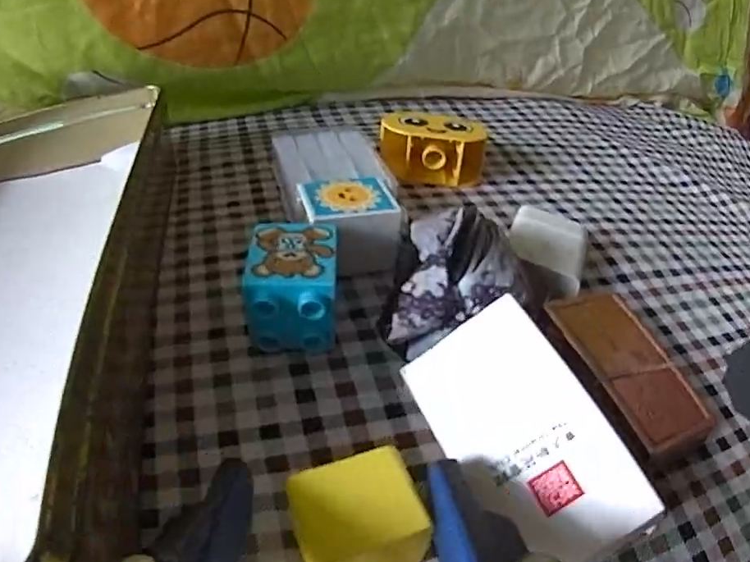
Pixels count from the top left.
real length of the blue bear brick: 47 mm
the yellow cube @ (363, 527) vs the blue bear brick farther: the blue bear brick
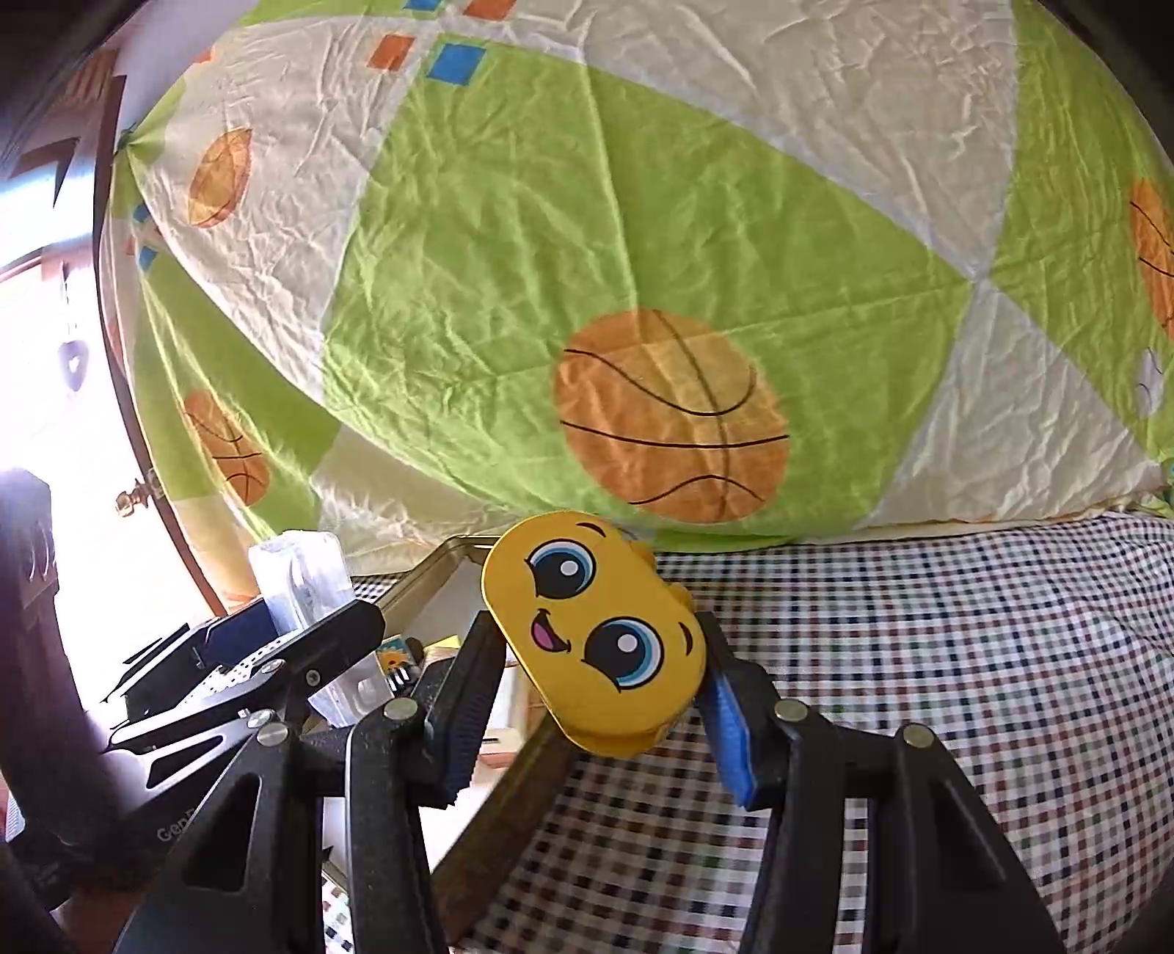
the checkered cloth @ (939, 641) vs the yellow smiley-face toy farther: the checkered cloth
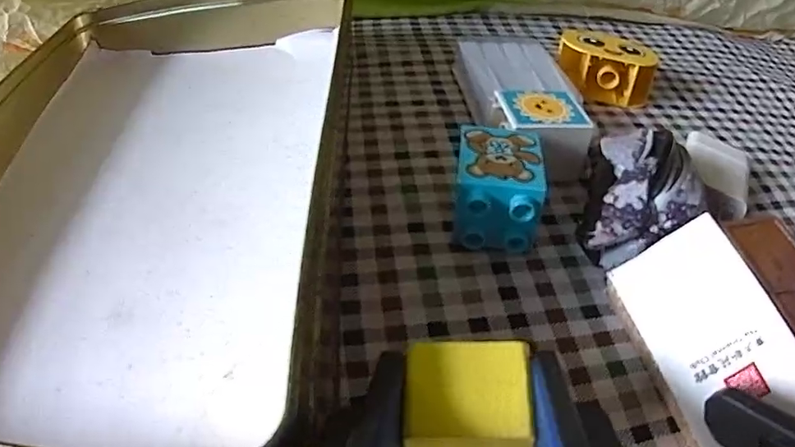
the yellow cube @ (469, 421) vs the blue bear brick farther: the blue bear brick
